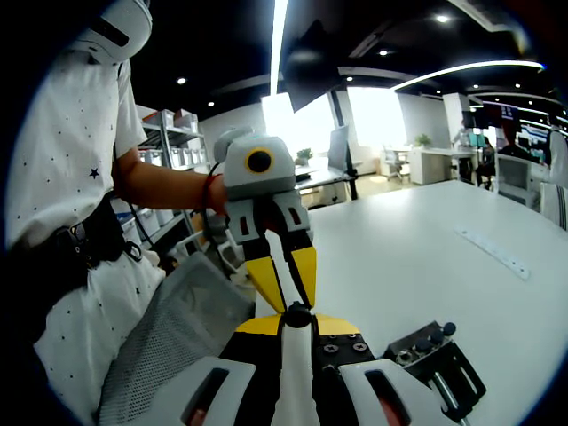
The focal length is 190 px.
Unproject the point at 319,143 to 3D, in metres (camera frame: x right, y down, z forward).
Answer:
(0.637, -1.961, 4.136)

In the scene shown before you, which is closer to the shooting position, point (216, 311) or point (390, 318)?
point (390, 318)

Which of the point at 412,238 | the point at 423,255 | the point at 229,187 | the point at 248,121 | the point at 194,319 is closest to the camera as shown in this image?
the point at 229,187

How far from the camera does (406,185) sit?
3461mm

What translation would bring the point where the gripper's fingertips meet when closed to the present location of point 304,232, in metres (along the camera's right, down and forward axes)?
(0.008, -0.055, 0.063)

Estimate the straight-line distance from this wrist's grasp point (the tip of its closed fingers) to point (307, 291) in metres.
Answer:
0.03

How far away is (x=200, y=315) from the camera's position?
25.9cm

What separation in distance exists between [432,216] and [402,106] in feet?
17.86

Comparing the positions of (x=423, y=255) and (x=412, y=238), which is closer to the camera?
(x=423, y=255)

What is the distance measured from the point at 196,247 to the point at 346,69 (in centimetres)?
437.9

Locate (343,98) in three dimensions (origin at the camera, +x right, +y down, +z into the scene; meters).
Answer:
(1.293, -3.257, 3.866)

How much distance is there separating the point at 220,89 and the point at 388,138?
428.1 centimetres

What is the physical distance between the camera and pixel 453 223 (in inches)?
17.54

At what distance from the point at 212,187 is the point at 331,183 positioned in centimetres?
67.5

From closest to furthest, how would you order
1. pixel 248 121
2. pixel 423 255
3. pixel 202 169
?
pixel 423 255, pixel 202 169, pixel 248 121

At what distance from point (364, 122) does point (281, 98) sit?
85.56 inches

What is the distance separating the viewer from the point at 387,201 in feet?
2.43

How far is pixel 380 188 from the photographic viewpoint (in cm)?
358.5

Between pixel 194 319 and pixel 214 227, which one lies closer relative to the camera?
pixel 194 319

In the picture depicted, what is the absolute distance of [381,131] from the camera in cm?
416.5

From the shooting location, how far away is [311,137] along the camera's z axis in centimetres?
408.1

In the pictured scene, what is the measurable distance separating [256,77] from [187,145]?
185.8 cm

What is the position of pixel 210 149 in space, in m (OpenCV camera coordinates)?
(-2.033, -1.890, 4.066)

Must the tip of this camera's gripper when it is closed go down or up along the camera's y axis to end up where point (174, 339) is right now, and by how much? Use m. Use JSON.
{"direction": "down", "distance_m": 0.099}

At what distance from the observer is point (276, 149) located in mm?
179

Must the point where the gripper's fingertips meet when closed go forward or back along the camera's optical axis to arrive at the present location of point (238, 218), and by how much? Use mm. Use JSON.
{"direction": "forward", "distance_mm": 65}

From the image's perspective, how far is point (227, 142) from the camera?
0.593ft
